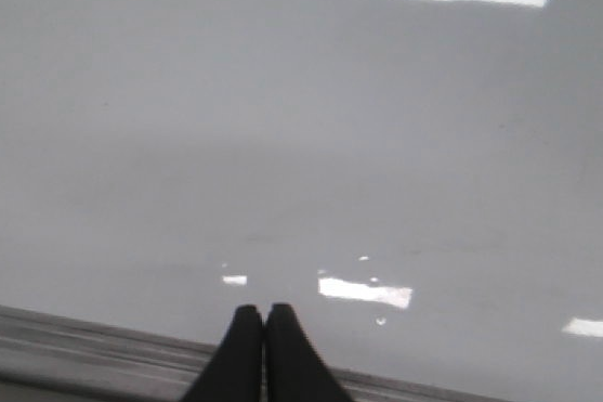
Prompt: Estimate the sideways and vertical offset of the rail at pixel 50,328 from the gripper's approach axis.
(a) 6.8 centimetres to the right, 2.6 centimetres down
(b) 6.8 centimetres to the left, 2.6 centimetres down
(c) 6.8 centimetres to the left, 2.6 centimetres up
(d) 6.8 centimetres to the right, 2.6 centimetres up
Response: (b) 6.8 centimetres to the left, 2.6 centimetres down

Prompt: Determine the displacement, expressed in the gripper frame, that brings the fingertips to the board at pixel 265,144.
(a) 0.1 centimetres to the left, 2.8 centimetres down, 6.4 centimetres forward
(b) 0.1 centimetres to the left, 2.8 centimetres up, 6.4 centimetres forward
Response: (b) 0.1 centimetres to the left, 2.8 centimetres up, 6.4 centimetres forward

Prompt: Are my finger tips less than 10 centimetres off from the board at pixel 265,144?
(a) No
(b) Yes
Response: (b) Yes

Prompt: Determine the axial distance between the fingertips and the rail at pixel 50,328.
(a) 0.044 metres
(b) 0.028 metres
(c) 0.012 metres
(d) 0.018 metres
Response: (a) 0.044 metres

